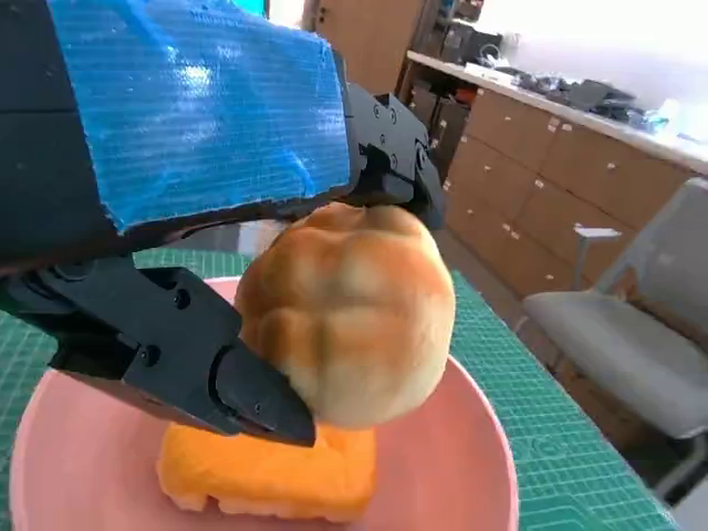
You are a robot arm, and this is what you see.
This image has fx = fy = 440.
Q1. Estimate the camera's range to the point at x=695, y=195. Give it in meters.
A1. 1.207

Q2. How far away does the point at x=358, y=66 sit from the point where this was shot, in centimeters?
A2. 309.1

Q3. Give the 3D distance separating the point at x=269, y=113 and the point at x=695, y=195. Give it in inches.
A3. 59.4

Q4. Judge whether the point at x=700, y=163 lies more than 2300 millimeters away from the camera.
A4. No

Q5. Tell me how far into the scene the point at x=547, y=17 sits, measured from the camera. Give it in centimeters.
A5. 220.6

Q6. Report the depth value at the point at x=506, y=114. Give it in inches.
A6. 82.1

